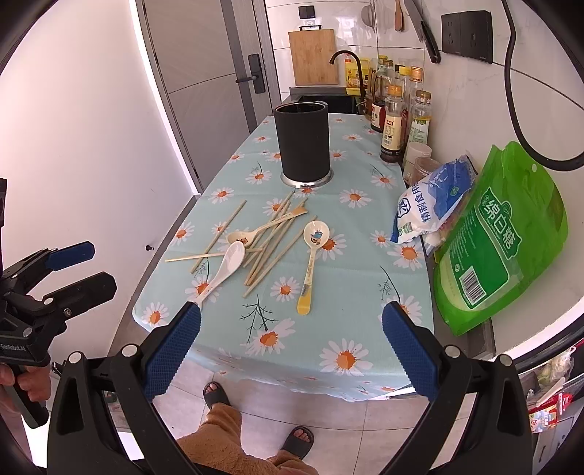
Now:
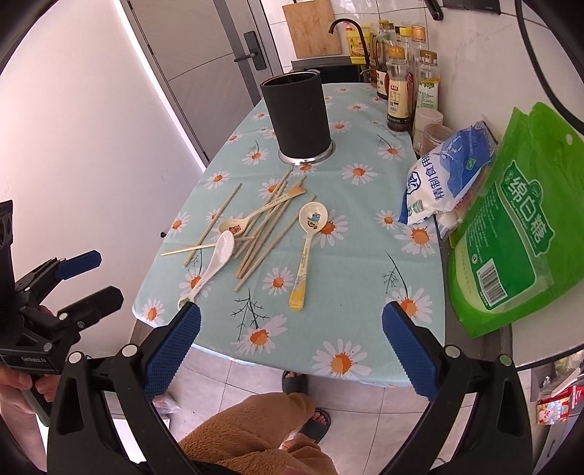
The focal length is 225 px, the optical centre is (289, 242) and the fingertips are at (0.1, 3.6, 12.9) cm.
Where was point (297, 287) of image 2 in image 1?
[304, 293]
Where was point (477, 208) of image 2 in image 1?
[458, 227]
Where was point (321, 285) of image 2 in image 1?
[324, 293]
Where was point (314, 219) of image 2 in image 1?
[316, 236]
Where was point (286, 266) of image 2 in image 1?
[292, 276]
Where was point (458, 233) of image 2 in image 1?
[442, 250]
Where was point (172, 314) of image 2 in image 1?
[173, 315]
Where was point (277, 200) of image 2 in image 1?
[283, 217]
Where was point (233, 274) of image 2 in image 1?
[241, 282]
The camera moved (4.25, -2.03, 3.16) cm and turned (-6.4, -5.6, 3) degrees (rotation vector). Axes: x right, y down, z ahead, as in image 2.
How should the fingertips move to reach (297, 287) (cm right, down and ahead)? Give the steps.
Same point in image 1: (304, 293)
Lens distortion: small
Corrected for the turn = (304, 293) rotated by (6.4, 5.6, -3) degrees = (328, 266)
Parallax in x = 328 - 297 = 31 px
Pixels from centre = 328 - 289 = 39 px
Depth = (focal length * move right - pixels from centre * move ahead) / parallax = (225 * 4.25 - 39 * 3.16) / 31 = (956.25 - 123.24) / 31 = 833.01 / 31 = 26.9 cm
Right of the camera = (x - centre x) * depth / focal length = (297 - 289) * 26.9 / 225 = 1.0 cm
Down from the camera = (y - centre y) * depth / focal length = (287 - 242) * 26.9 / 225 = 5.4 cm
Offset = (right, down, depth) - fingertips = (1.0, 5.4, 26.9) - (0.1, 3.6, 12.9) = (0.9, 1.8, 14.0) cm
Is that point where the fingertips would close? no
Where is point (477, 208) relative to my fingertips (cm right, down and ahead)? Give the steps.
Same point in image 1: (458, 227)
Lens distortion: too large to triangulate
Depth by eye: about 18.6 cm
Right of the camera: about 21.3 cm
Down from the camera: about -3.9 cm
Offset = (right, down, depth) - fingertips = (21.3, -3.9, 18.6) - (0.1, 3.6, 12.9) = (21.2, -7.5, 5.7) cm
Is that point where the fingertips would close? no
